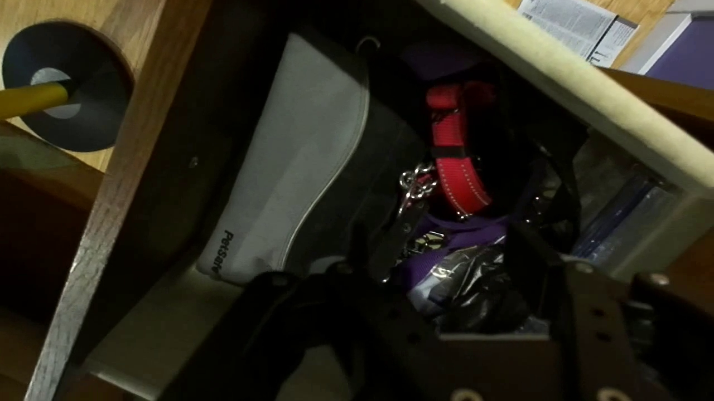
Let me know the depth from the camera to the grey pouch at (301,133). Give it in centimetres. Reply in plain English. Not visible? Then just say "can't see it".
The grey pouch at (301,133) is at a depth of 25.3 cm.
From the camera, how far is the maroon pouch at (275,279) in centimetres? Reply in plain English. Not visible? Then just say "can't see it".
can't see it
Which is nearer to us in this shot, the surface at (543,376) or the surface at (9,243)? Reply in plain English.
Of the surface at (543,376) and the surface at (9,243), the camera is closer to the surface at (543,376).
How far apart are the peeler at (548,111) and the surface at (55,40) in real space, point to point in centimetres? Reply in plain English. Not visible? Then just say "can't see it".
can't see it
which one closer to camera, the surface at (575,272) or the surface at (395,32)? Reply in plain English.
Checking the surface at (575,272) against the surface at (395,32), the one with less depth is the surface at (575,272).
